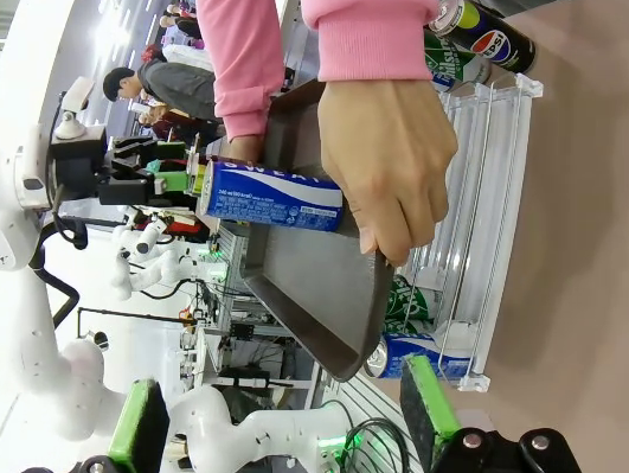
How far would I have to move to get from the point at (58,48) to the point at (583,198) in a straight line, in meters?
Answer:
4.391 meters
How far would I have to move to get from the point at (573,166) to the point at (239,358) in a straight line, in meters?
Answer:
2.921 meters
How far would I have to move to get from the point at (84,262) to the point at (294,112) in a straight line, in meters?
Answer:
3.597 meters
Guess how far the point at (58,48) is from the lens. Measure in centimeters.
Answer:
334.9 centimeters
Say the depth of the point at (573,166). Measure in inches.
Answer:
15.8 inches
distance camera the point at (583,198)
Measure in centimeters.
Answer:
38.7 centimeters
